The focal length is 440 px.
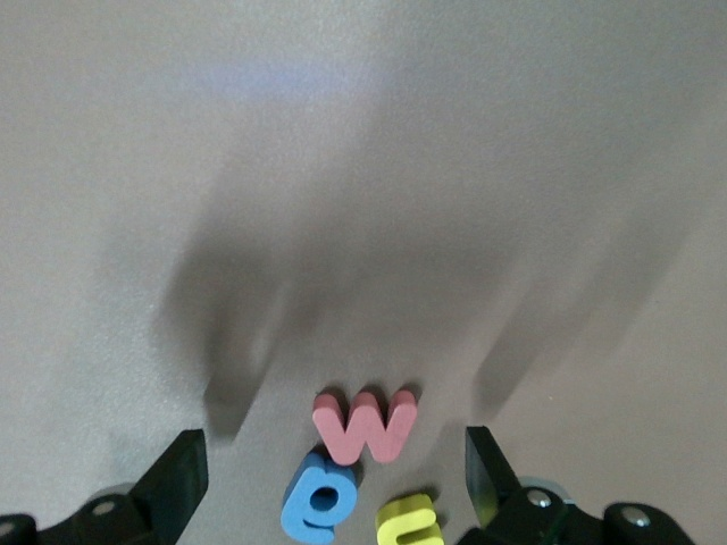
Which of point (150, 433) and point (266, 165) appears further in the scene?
point (150, 433)

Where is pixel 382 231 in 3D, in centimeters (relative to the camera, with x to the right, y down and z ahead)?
(0.5, -1.4, 13.9)

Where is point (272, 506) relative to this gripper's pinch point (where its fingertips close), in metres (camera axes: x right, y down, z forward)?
(-0.025, 0.029, 0.002)

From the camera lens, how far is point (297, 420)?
156mm

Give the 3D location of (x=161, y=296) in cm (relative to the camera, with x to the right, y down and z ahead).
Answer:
(-6.5, 0.7, 14.0)

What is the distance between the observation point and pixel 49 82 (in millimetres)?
120

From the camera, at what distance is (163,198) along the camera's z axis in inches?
5.17

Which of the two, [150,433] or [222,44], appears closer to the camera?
[222,44]

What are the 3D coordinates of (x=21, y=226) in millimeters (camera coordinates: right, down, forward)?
(-103, -14, 130)

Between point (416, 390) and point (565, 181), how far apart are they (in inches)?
3.38

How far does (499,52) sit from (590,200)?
5.5 centimetres

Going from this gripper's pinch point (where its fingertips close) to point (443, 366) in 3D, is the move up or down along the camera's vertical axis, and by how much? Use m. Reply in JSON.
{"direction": "up", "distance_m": 0.027}

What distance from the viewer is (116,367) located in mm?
145

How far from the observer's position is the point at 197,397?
0.151 meters

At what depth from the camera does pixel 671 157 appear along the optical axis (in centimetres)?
14.0

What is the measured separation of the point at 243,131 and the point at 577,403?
0.493 ft

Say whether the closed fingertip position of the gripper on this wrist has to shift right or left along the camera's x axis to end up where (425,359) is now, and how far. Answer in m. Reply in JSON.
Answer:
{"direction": "right", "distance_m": 0.031}

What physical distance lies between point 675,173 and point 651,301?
44 mm

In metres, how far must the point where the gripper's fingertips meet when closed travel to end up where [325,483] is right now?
0.017

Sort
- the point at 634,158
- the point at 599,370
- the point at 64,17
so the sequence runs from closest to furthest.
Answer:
the point at 64,17 < the point at 634,158 < the point at 599,370

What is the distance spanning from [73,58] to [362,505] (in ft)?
0.577

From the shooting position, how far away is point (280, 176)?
0.132 meters

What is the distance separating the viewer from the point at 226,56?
0.122 meters

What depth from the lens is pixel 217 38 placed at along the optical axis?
0.395 feet

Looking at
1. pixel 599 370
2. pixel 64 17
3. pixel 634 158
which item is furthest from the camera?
pixel 599 370

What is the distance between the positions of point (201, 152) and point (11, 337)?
0.087m

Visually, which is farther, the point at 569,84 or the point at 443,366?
the point at 443,366
